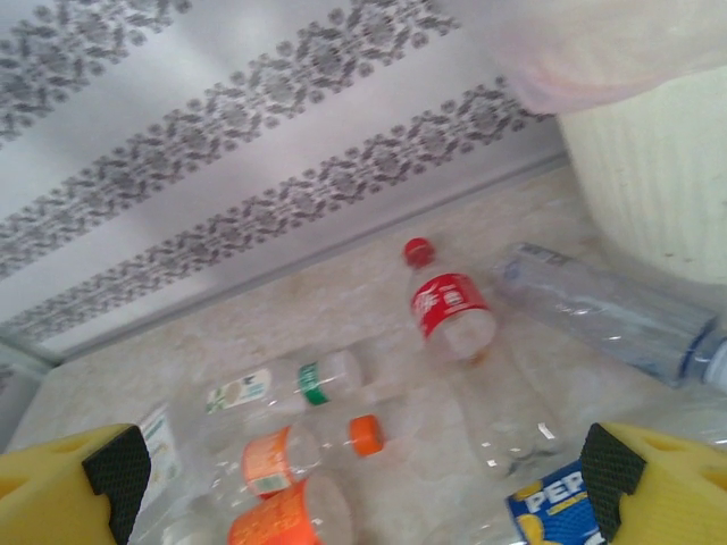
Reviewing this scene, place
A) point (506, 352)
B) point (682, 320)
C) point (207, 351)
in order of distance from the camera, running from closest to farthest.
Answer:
point (682, 320) < point (506, 352) < point (207, 351)

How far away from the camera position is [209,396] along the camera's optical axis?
0.443m

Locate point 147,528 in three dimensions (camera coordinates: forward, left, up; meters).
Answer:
(0.428, 0.210, -0.243)

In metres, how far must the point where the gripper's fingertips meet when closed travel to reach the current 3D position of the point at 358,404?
0.340

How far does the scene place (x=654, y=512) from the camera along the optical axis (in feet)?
0.238

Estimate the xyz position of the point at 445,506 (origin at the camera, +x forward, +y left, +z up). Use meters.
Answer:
(0.328, -0.061, -0.170)

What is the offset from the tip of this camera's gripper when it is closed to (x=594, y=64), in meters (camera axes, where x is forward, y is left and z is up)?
(0.091, -0.096, 0.124)

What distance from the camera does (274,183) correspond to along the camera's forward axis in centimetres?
55.2

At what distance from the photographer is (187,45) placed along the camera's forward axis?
43.4 cm

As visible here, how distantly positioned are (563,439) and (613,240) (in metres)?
0.146

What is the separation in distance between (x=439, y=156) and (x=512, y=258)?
7.55 inches

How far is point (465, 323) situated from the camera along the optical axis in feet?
1.174

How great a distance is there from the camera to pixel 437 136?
0.503 metres

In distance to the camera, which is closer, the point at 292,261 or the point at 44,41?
the point at 44,41

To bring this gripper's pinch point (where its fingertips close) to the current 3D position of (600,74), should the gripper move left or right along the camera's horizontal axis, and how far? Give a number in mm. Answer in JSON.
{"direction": "right", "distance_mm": 100}

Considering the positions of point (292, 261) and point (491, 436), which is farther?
point (292, 261)

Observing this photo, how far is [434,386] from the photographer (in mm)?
394

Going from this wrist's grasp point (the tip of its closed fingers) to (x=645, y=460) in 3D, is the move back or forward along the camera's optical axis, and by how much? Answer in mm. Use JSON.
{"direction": "back", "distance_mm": 19}

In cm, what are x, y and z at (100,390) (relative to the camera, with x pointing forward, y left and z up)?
(67.3, 40.0, -17.1)

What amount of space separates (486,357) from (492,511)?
0.123 meters

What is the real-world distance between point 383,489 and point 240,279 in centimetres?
41.2

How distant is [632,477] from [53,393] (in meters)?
0.885

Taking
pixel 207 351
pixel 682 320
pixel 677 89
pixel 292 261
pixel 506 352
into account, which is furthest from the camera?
pixel 292 261

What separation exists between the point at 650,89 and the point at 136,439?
218mm

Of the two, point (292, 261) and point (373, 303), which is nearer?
point (373, 303)

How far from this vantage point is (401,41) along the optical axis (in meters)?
0.429

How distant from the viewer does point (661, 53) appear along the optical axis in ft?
0.534
